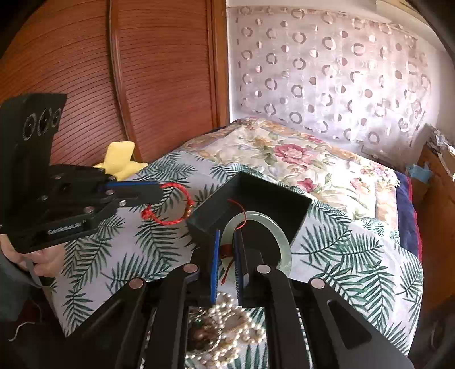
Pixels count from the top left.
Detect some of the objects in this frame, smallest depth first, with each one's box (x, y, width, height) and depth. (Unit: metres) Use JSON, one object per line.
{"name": "pearl necklace", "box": [186, 293, 80, 76], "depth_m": 0.161}
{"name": "black box", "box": [186, 172, 125, 94], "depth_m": 0.251}
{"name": "floral bedspread", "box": [183, 118, 215, 112], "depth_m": 0.756}

